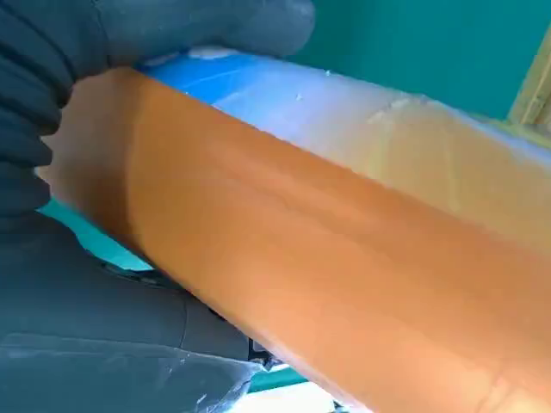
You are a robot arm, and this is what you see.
**distance camera the spot at x=486, y=107**
about 0.271 meters

**Using depth, how far is the spot at x=486, y=107 from the spot at x=393, y=79?**
about 0.086 meters

**How far does the spot at x=538, y=121 lie from the point of view of this shot?**
about 0.286 meters

**What's the depth of the spot at x=393, y=79 in this frame?**
about 0.245 meters

**Measure how far the spot at x=321, y=40 and the spot at x=538, y=121 are from each other.**
about 0.200 meters

**How far is the spot at x=321, y=40 from where the picture was taken?**
about 0.220 meters

